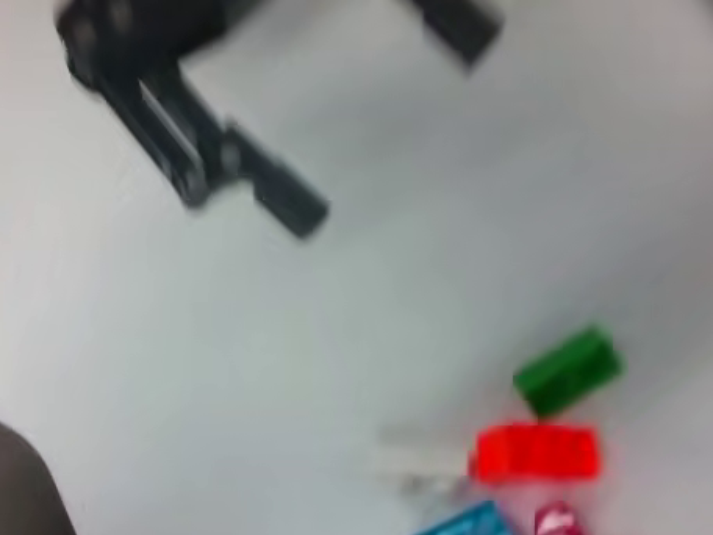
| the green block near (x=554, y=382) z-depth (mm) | 302 |
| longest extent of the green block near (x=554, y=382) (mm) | 31 |
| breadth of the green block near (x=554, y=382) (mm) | 18 |
